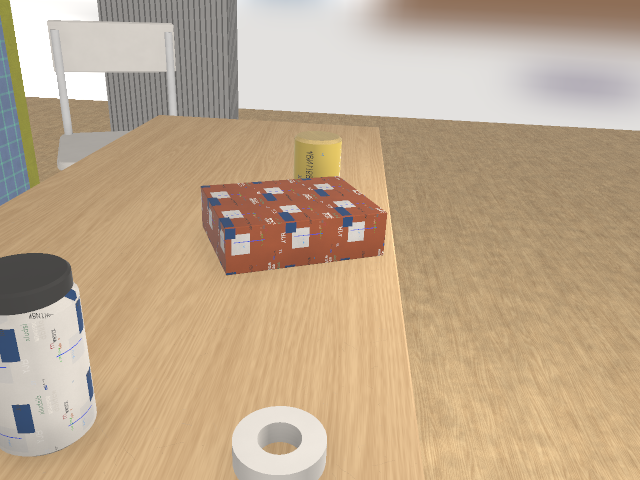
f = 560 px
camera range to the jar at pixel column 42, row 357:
36 centimetres.
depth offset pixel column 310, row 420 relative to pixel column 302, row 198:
-33 centimetres.
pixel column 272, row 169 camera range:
107 centimetres.
